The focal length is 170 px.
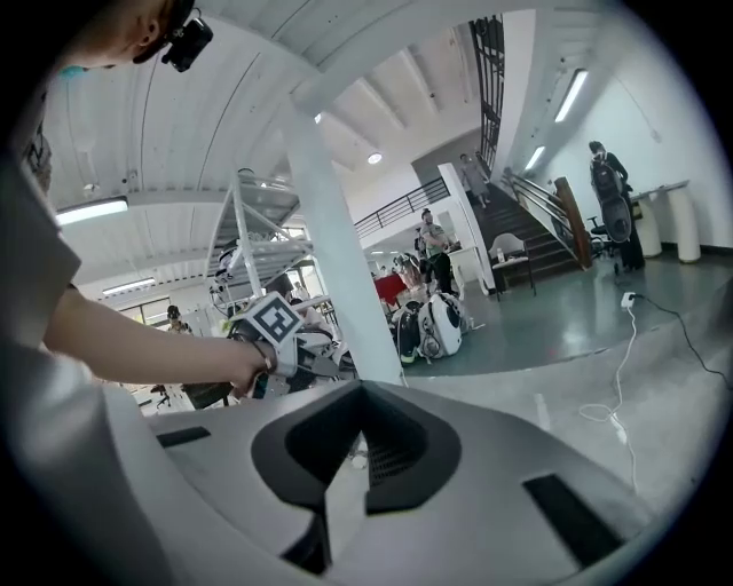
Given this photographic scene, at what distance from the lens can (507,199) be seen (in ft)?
10.219

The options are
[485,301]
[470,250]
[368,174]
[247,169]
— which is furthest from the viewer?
[368,174]

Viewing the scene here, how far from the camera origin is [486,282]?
6.760 feet

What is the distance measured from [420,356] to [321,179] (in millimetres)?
1466

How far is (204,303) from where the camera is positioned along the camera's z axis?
11.966 feet

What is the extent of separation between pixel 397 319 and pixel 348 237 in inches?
28.86

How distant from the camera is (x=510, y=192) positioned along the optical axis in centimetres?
310.6

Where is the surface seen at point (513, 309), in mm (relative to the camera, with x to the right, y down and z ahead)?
(1438, 176, 1358)

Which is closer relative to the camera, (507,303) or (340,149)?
(507,303)

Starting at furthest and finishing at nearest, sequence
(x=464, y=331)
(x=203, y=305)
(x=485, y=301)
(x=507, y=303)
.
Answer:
(x=203, y=305) > (x=485, y=301) > (x=507, y=303) > (x=464, y=331)

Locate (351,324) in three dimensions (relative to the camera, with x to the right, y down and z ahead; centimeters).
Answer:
(-8.3, 20.3, 104.4)

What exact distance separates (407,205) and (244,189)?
5.787m

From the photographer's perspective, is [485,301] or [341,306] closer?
[341,306]

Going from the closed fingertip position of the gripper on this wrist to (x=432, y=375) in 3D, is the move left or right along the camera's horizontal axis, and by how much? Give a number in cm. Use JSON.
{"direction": "right", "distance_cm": 43.7}

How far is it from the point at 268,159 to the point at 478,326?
2590mm

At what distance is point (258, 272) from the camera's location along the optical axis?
1.403 meters

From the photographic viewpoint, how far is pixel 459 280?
234.8cm

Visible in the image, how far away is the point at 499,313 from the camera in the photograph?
4.702 feet

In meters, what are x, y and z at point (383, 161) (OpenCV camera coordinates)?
(0.691, -4.833, 5.536)

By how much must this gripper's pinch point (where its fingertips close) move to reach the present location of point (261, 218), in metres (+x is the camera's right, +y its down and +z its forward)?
(-0.582, -0.474, 0.755)

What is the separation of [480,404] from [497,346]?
0.407 meters

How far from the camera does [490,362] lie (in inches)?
33.98

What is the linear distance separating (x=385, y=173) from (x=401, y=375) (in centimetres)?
675.1

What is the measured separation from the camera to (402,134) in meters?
4.781

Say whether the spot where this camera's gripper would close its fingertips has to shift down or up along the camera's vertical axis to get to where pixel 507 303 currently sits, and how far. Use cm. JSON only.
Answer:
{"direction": "down", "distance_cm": 8.1}

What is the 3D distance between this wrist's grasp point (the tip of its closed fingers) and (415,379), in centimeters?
113.8
